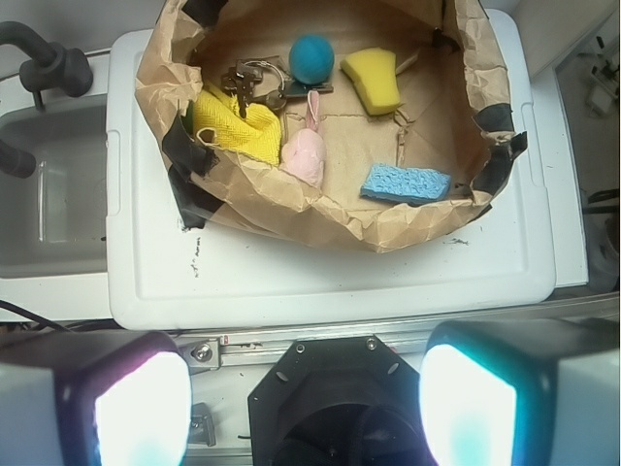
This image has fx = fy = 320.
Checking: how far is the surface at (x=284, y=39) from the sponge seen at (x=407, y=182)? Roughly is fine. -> 0.19 meters
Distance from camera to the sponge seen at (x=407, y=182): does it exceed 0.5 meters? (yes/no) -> no
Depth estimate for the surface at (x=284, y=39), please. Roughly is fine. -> 0.32 meters
